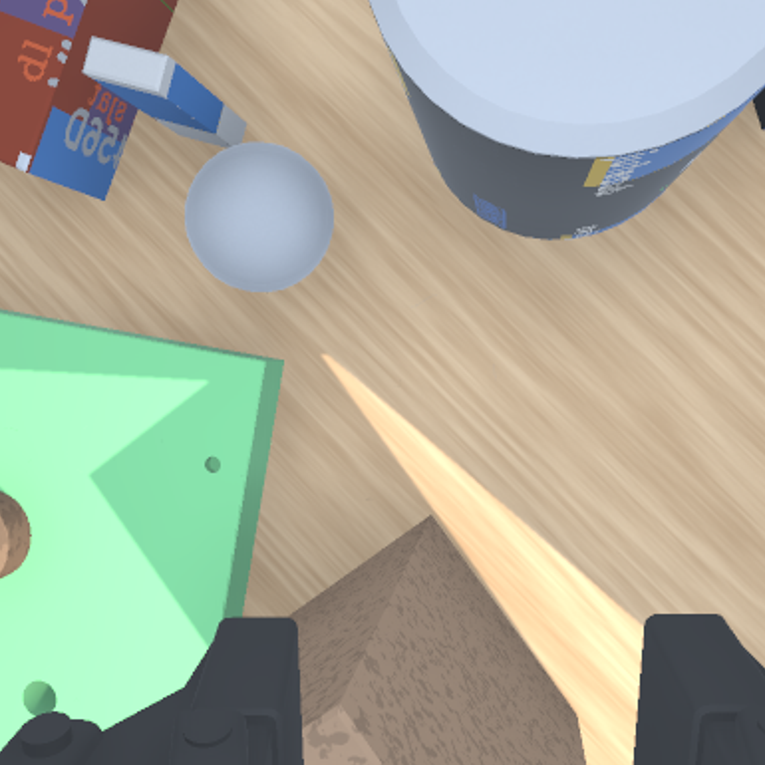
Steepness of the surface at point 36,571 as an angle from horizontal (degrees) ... 0°
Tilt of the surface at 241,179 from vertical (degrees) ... 70°
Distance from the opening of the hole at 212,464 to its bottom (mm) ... 4 mm
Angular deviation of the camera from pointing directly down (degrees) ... 9°
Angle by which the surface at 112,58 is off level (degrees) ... 0°
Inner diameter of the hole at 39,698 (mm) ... 10 mm
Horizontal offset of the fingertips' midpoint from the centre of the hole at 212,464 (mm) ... 76 mm
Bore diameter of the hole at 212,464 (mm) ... 5 mm
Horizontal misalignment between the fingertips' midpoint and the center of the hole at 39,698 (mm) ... 140 mm
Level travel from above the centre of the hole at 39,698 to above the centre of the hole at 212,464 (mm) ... 86 mm
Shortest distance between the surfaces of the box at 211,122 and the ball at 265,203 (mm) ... 6 mm
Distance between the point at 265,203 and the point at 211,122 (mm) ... 33 mm
